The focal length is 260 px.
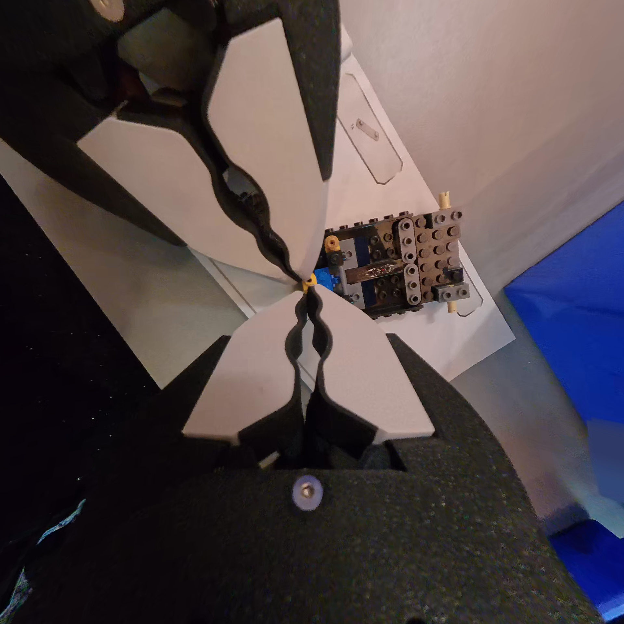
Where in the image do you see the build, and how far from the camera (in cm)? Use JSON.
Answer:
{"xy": [398, 266], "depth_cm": 14.7}

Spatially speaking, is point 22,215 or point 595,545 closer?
point 22,215

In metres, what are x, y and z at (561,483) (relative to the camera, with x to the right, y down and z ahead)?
(0.200, 0.137, 0.210)

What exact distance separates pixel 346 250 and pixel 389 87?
0.085m

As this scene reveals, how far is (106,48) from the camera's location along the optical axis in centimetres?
6.3

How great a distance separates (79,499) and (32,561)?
0.077 m

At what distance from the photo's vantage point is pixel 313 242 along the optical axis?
11.2cm

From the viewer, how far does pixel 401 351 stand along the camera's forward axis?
0.288 ft

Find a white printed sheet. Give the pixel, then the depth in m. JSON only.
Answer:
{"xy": [439, 337], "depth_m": 0.172}

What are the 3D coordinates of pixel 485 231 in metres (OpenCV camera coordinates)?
(0.104, -0.048, 0.157)

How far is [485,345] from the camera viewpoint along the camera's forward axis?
0.176 metres

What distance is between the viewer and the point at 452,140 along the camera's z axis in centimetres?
14.4

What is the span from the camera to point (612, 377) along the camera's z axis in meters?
0.125

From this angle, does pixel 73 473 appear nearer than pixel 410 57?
No

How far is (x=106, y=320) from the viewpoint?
6.65 inches

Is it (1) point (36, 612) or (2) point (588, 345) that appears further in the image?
(2) point (588, 345)

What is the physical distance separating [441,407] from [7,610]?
0.455 metres

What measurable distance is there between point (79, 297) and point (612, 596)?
1.288 feet

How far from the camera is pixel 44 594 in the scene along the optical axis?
0.042m
